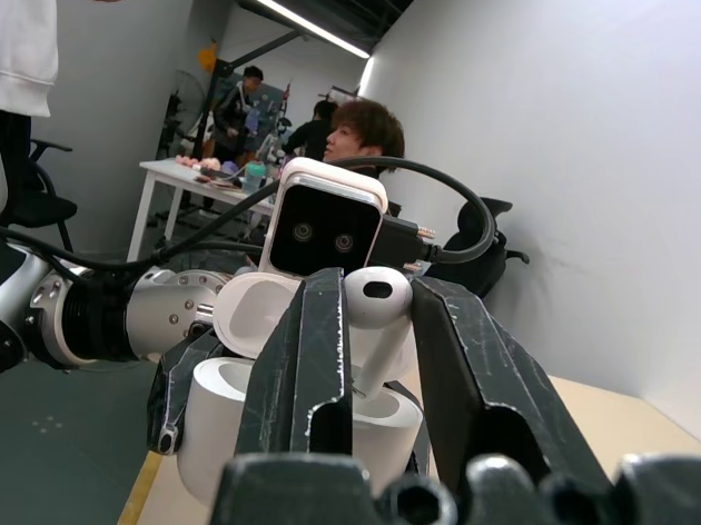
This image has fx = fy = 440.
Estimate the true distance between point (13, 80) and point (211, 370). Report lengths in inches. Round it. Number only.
39
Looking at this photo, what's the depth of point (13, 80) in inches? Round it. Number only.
32
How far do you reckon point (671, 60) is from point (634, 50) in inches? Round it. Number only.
5
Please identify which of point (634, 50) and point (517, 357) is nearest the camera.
point (517, 357)
